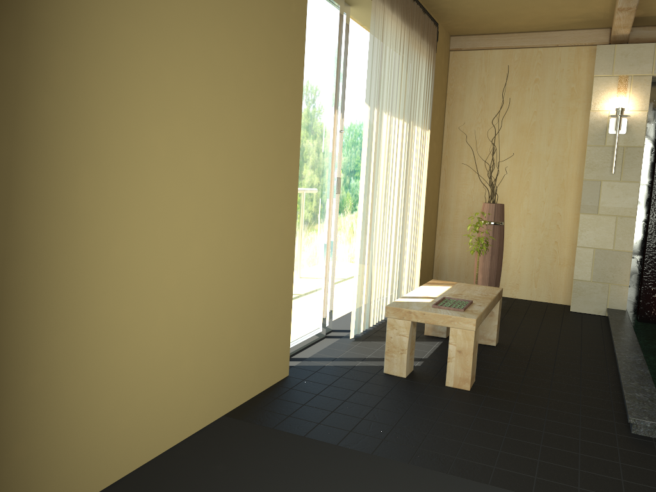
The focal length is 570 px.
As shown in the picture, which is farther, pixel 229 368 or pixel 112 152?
pixel 229 368

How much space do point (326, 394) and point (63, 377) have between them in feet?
4.83

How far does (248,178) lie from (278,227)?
0.40 metres

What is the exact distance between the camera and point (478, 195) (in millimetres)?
5907

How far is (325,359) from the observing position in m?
3.51

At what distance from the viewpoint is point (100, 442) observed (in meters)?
1.93

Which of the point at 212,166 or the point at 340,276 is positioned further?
the point at 340,276

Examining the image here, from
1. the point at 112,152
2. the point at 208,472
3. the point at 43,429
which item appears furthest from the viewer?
the point at 208,472

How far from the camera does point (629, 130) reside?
16.4 ft

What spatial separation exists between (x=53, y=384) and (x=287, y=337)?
1.53 m

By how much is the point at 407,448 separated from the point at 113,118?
173 cm

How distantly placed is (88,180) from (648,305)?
4942 mm

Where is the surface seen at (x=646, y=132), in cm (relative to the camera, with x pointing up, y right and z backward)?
(96, 293, -523)

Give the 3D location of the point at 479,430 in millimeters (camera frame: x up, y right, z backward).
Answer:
(-886, 694, -2601)

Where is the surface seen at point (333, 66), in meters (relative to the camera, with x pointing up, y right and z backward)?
(1.13, 0.04, -3.76)

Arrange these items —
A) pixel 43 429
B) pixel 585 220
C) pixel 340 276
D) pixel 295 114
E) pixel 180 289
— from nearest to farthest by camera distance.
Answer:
pixel 43 429 → pixel 180 289 → pixel 295 114 → pixel 585 220 → pixel 340 276

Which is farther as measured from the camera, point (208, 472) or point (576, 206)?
point (576, 206)

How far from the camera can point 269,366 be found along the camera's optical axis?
117 inches

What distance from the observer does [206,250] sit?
7.80 feet

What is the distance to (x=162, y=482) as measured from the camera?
2.03m

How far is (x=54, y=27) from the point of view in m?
1.62

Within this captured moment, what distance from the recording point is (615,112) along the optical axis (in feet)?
16.6

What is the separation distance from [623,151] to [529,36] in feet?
4.84
